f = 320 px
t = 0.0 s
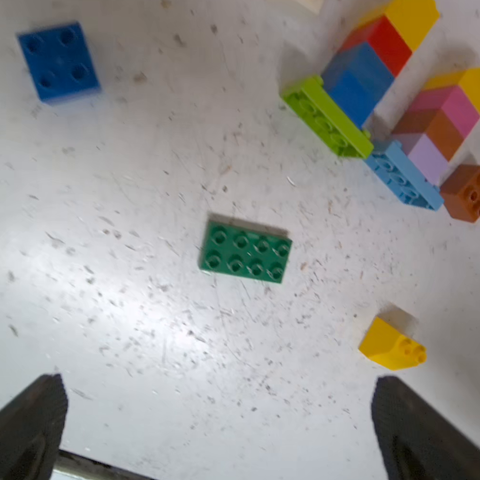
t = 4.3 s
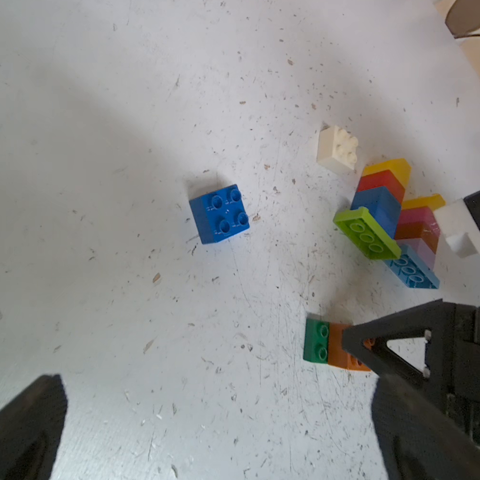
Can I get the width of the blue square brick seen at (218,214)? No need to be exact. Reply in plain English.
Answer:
The blue square brick seen at (218,214) is roughly 4 cm across.
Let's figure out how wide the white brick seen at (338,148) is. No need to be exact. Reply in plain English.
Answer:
For the white brick seen at (338,148), the width is 4 cm.
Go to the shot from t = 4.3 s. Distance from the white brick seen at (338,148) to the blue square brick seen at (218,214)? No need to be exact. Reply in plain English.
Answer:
In the real scene, the blue square brick seen at (218,214) and the white brick seen at (338,148) are separated by 14 cm, point to point.
